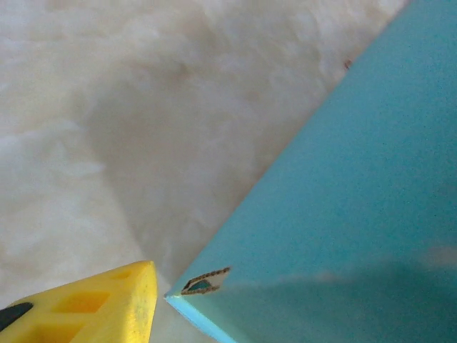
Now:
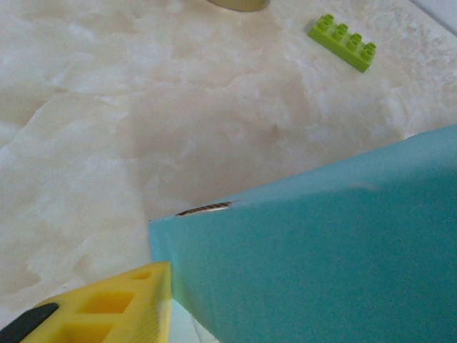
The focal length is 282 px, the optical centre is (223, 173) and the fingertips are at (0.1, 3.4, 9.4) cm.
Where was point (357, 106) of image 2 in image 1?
[266, 26]
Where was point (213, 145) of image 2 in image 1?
[119, 98]
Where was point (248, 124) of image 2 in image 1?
[152, 69]
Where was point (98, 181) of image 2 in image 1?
out of view
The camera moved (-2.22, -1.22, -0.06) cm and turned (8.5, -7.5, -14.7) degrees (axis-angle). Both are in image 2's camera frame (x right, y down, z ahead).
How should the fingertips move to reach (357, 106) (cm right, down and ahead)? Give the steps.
Match in image 1: (266, 26)
Lens distortion: small
With the camera's turn undone = (266, 26) rotated by (-8.5, 7.5, 14.7) degrees = (331, 91)
Parallax in x = 331 - 357 = -26 px
Pixels from centre = 331 - 223 = 108 px
Depth = (focal length * move right - pixels from centre * move ahead) / parallax = (282 * (-2.22) - 108 * (-0.06)) / (-26) = (-626.04 - (-6.48)) / (-26) = -619.56 / (-26) = 23.8 cm
Right of the camera ≈ 11.4 cm
Down from the camera ≈ -5.8 cm
Offset = (right, down, depth) - fingertips = (11.4, -5.8, 23.8) - (0.1, 3.4, 9.4) = (11.3, -9.2, 14.4) cm
Between the fingers? no
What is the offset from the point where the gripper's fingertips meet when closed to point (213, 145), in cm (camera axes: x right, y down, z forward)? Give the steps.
Match in image 1: (119, 98)
Lens distortion: small
With the camera's turn undone = (119, 98) rotated by (-8.5, 7.5, 14.7) degrees = (177, 125)
Parallax in x = 177 - 213 = -36 px
Pixels from centre = 177 - 223 = -46 px
Depth = (focal length * move right - pixels from centre * move ahead) / parallax = (282 * (-2.22) - (-46) * (-0.06)) / (-36) = (-626.04 - 2.76) / (-36) = -628.8 / (-36) = 17.5 cm
Right of the camera = (x - centre x) * depth / focal length = (213 - 223) * 17.5 / 282 = -0.6 cm
Down from the camera = (y - centre y) * depth / focal length = (145 - 173) * 17.5 / 282 = -1.7 cm
Offset = (right, down, depth) - fingertips = (-0.6, -1.7, 17.5) - (0.1, 3.4, 9.4) = (-0.7, -5.1, 8.1) cm
Between the fingers? no
